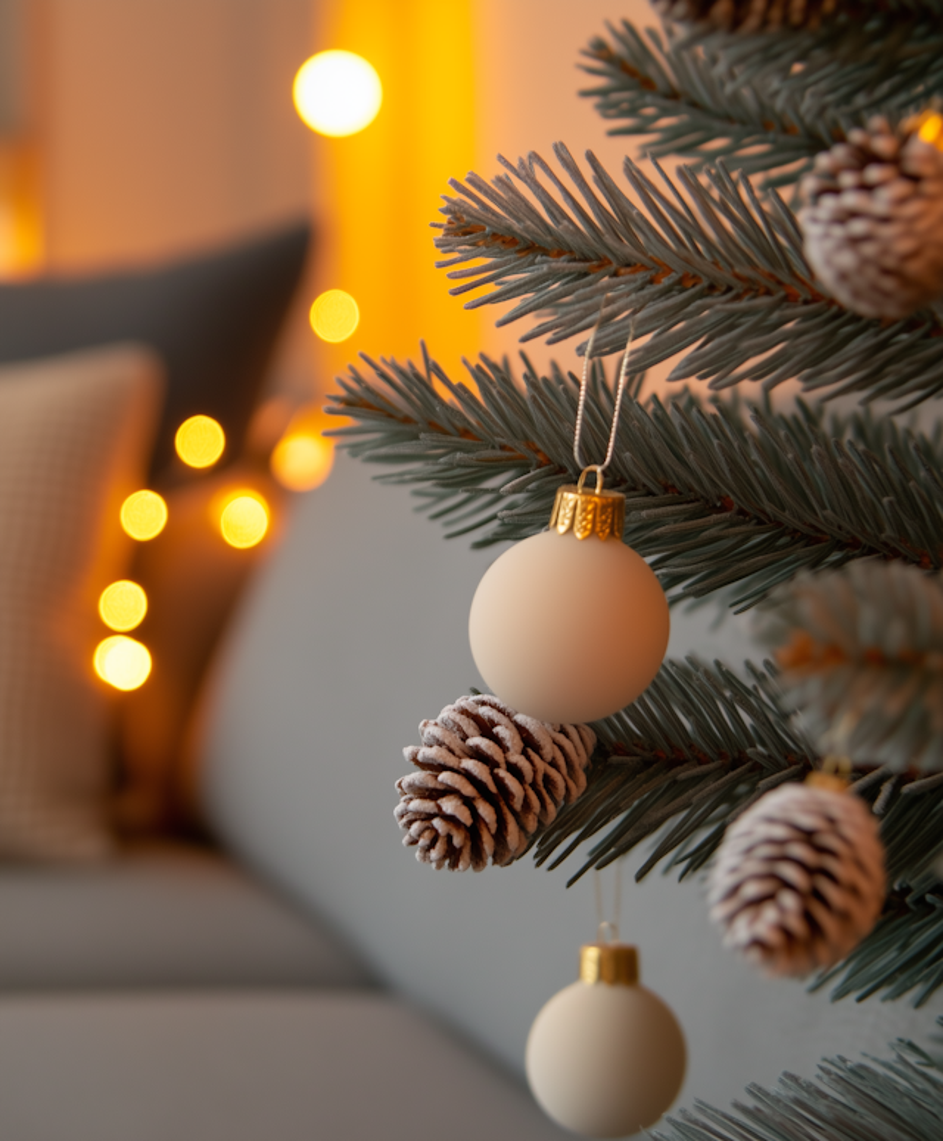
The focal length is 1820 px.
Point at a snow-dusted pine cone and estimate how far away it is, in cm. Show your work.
Location: (486, 782)
Endpoints: (402, 841), (587, 726)
Size in the image = √((587 − 402)² + (841 − 726)²) = 218 px
Actual size ≈ 6.9 cm
Depth = focal length × actual size ÷ size in the image = 1820 × 6.9 ÷ 218 = 57.6 cm
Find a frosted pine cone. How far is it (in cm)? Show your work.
Location: (799, 879)
Endpoints: (761, 964), (839, 786)
Size in the image = √((839 − 761)² + (964 − 786)²) = 194 px
Actual size ≈ 5.0 cm
Depth = focal length × actual size ÷ size in the image = 1820 × 5.0 ÷ 194 = 46.9 cm
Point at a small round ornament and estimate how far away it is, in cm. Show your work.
Location: (572, 615)
Endpoints: (545, 718), (601, 473)
Size in the image = √((601 − 545)² + (718 − 473)²) = 251 px
Actual size ≈ 7.7 cm
Depth = focal length × actual size ÷ size in the image = 1820 × 7.7 ÷ 251 = 55.8 cm
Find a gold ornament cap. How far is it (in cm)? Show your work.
Location: (588, 510)
Endpoints: (554, 506), (624, 515)
Size in the image = √((624 − 554)² + (515 − 506)²) = 71 px
Actual size ≈ 2.2 cm
Depth = focal length × actual size ÷ size in the image = 1820 × 2.2 ÷ 71 = 56.4 cm
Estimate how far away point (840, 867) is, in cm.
46.4
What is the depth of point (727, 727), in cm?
62.2
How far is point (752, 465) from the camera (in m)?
0.605
